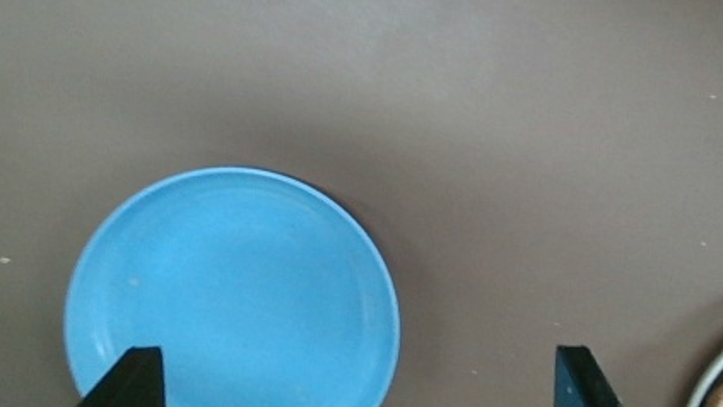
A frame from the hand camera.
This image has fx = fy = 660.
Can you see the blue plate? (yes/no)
Yes.

